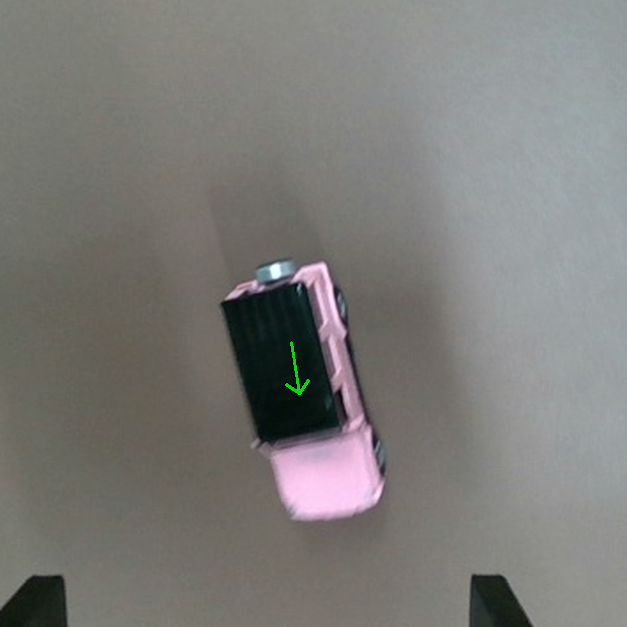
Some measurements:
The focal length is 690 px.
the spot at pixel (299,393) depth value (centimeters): 28
